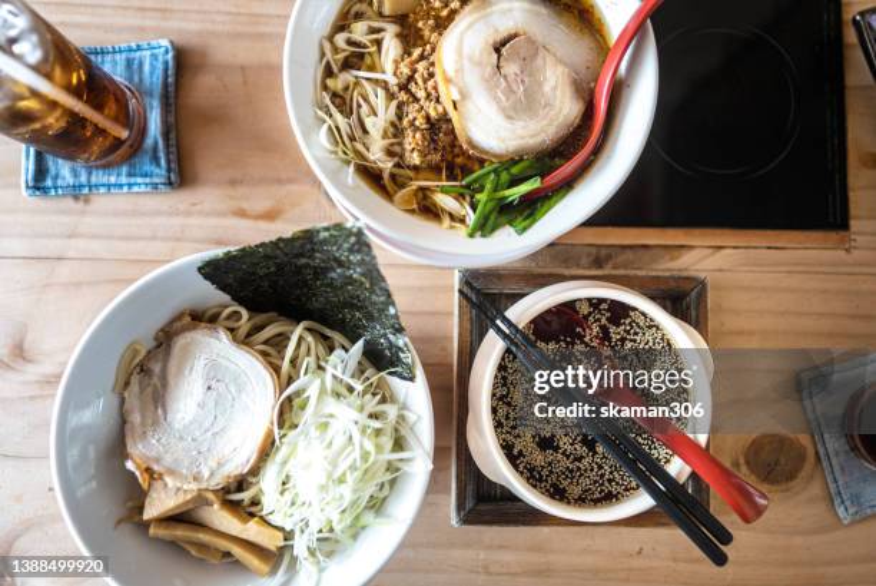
Can you estimate how wide the white ramen bowl at <488, 367> actually is?
(1) 0.10 m
(2) 0.14 m
(3) 0.07 m
Answer: 2
Would you mind estimating how wide the wooden tray is?
(1) 0.34 m
(2) 0.19 m
Answer: 2
Next: overall length of the black chopstick at <614, 442>.
(1) 0.22 m
(2) 0.10 m
(3) 0.05 m
(4) 0.02 m
Answer: 1
Could you work out the distance between the red plastic spoon at <697, 459> and the black chopstick at <614, 442>?
(1) 0.09 m
(2) 0.05 m
(3) 0.18 m
(4) 0.36 m
Answer: 2
Planning a pinch grasp on the sliced chashu pork at <198, 407>: how wide is it?
(1) 0.09 m
(2) 0.05 m
Answer: 1
